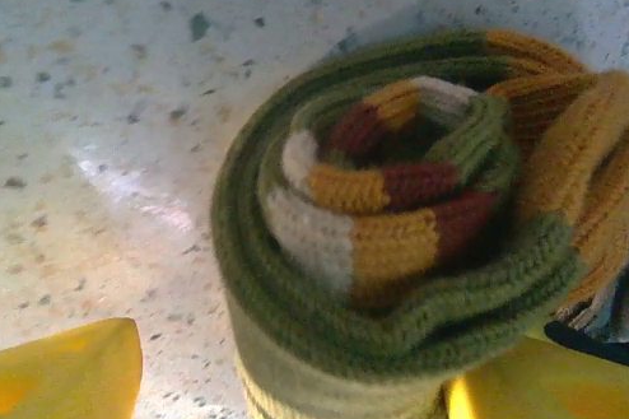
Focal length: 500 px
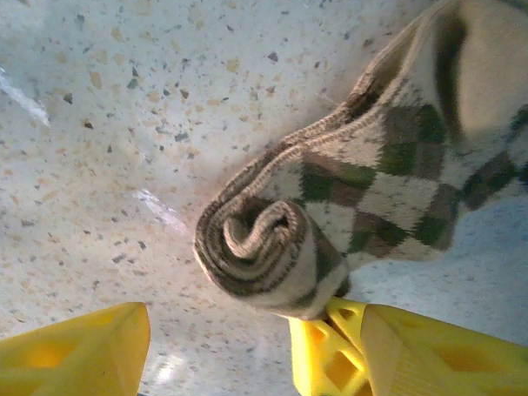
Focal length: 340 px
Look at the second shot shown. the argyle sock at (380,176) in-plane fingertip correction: Right 4.1 cm / up 2.9 cm.
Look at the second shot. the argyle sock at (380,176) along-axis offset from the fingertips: 3.5 cm.
